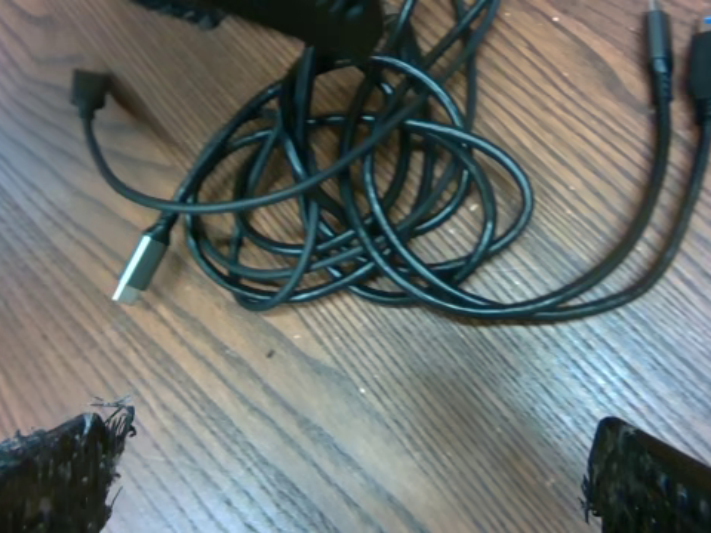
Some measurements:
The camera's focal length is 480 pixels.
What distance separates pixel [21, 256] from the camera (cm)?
It's roughly 22.6 centimeters from the lens.
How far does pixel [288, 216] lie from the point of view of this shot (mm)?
It's 200 millimeters away.
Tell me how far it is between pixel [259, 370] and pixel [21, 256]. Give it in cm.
About 13.5 centimeters apart.
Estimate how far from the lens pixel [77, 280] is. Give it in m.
That's 0.216 meters.
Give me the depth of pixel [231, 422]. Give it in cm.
Around 18.4 centimeters.
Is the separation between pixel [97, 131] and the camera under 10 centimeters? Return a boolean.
false
